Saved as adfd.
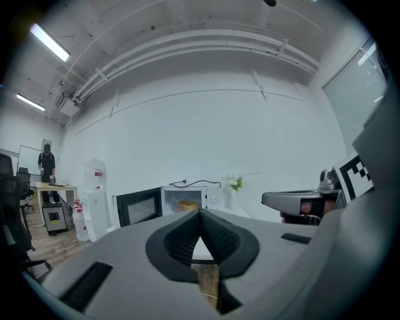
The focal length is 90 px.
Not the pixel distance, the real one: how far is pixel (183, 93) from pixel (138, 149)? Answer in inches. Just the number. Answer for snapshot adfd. 39.3
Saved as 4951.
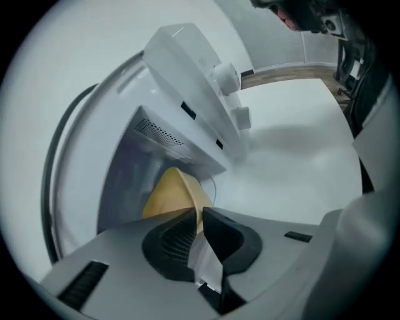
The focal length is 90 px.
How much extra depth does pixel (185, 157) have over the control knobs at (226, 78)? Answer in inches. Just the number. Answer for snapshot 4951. 3.3
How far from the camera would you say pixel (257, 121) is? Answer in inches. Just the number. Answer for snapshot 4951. 9.0
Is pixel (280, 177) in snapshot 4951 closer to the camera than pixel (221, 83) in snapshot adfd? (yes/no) Yes.
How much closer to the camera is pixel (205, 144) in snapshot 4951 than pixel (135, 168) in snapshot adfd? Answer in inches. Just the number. 37.5
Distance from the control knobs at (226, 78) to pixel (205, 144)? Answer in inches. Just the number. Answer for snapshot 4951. 3.7
